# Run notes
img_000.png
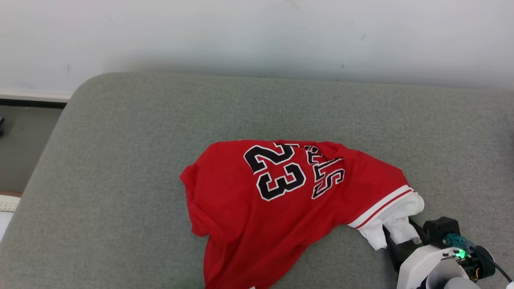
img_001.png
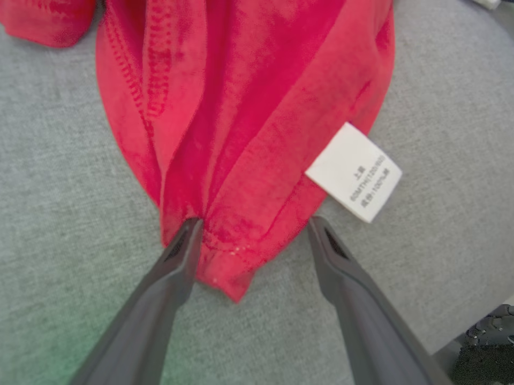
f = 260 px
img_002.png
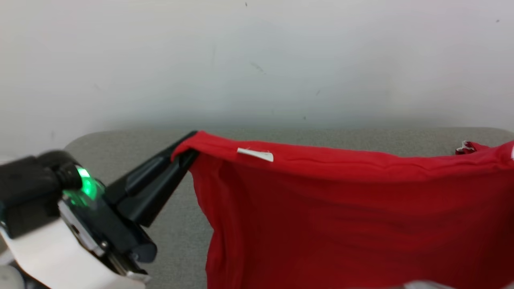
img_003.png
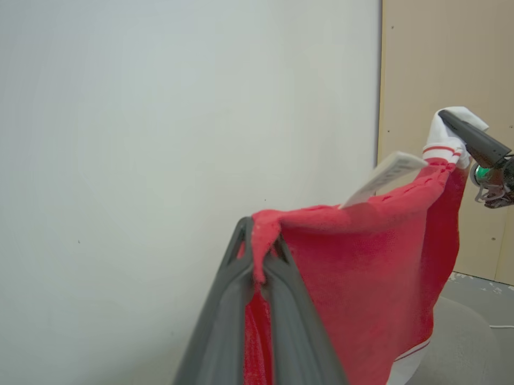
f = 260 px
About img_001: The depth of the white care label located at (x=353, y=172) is 11.4 centimeters.
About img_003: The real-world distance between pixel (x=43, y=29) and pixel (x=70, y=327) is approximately 60.5 centimeters.
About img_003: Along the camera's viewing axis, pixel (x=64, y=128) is 50.5 centimeters out.
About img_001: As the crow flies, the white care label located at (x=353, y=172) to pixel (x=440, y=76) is 10.0 centimeters.
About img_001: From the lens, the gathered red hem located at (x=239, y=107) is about 11.0 centimeters away.
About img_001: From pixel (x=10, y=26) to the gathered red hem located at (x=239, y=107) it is 9.1 centimeters.
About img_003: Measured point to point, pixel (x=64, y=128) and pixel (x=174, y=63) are 27.9 centimeters apart.
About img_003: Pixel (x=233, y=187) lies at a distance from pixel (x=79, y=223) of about 37.1 centimeters.
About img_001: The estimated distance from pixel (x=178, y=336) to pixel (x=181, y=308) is 0.9 centimeters.
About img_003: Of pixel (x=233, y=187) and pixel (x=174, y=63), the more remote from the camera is pixel (x=233, y=187).
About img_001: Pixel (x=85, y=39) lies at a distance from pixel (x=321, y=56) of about 9.9 centimeters.
